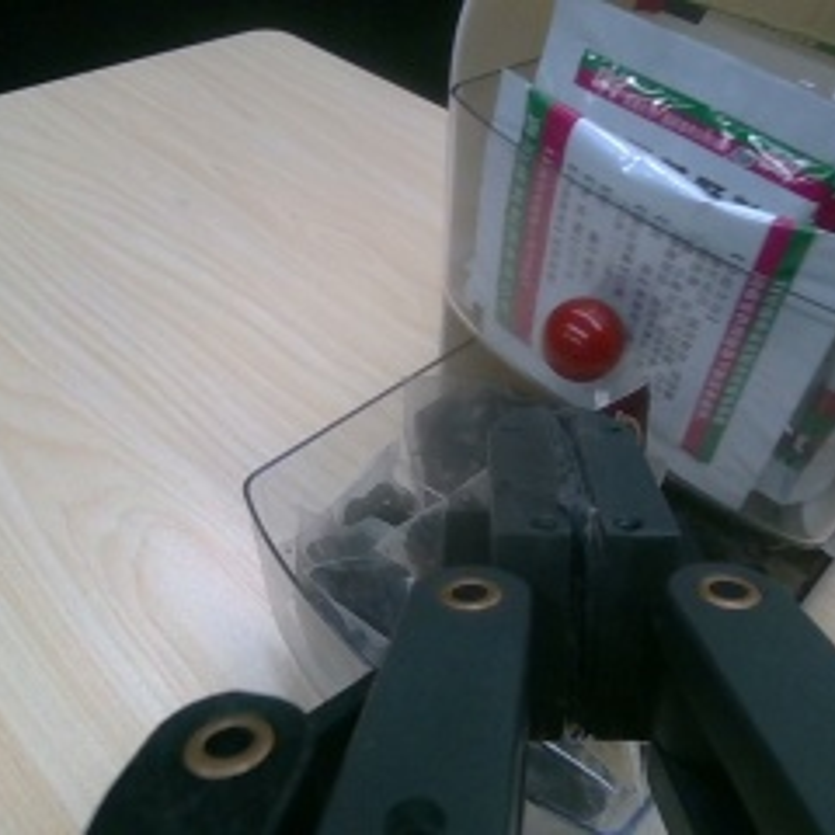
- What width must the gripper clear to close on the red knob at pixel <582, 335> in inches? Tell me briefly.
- Around 0.6 inches, I'd say.
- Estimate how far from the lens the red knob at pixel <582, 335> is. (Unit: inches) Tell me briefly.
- About 6.0 inches from the camera.
